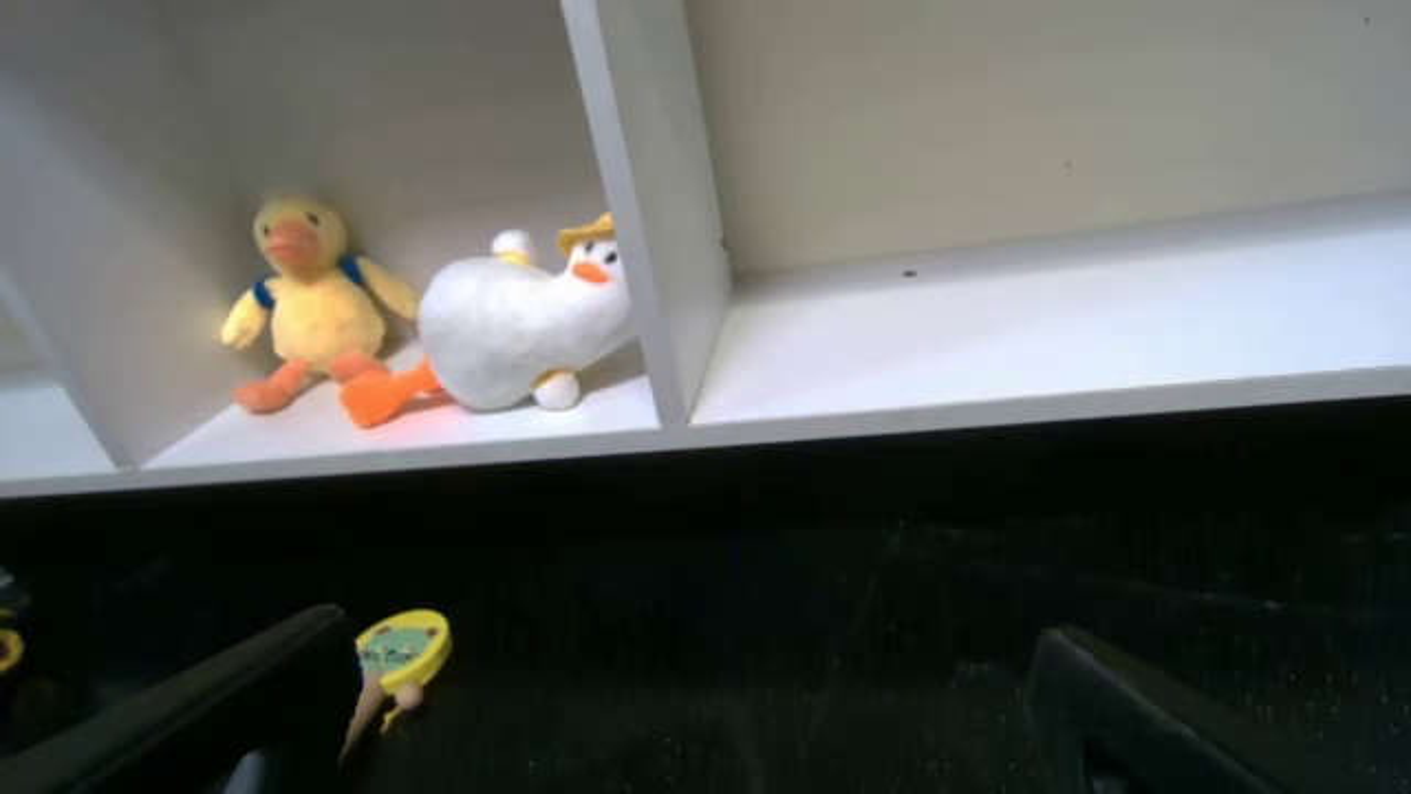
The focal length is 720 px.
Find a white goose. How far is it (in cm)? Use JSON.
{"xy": [516, 325], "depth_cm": 34.0}
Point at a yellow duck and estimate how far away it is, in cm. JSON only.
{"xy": [309, 298], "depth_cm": 43.8}
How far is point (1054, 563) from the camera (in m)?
0.33
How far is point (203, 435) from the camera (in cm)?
41.2
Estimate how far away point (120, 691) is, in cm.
37.1
